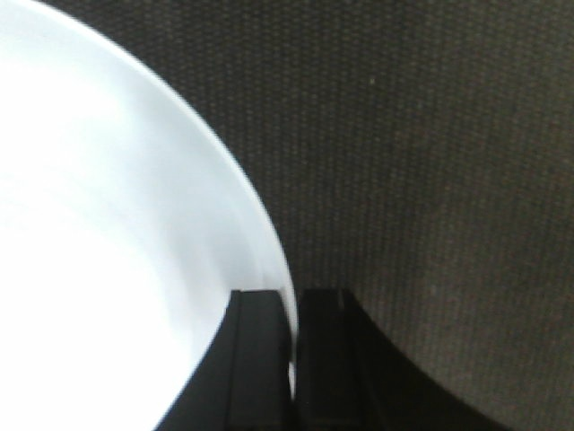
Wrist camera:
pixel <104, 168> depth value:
10.8 cm.
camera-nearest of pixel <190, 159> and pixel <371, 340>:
Pixel <371, 340>.
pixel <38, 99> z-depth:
10.4 cm.
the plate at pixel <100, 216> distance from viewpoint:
11.3 cm.
